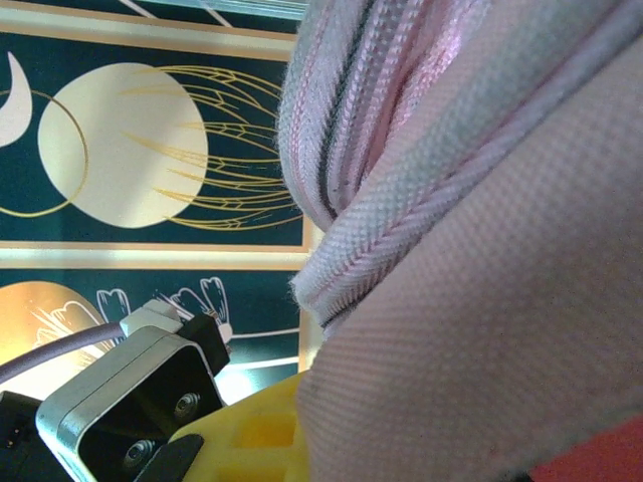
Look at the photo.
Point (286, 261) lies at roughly 69.3 cm from the camera.
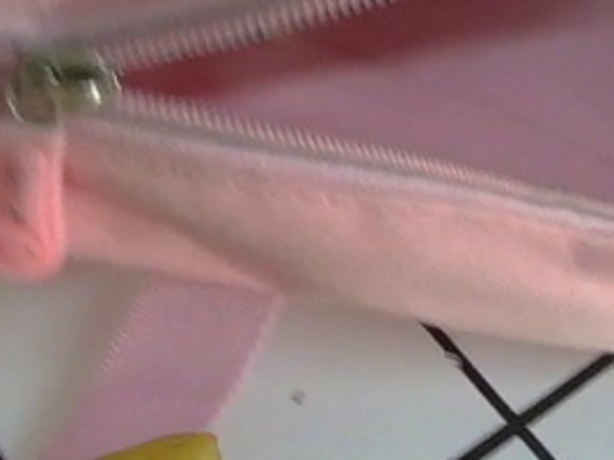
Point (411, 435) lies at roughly 19.8 cm from the camera.
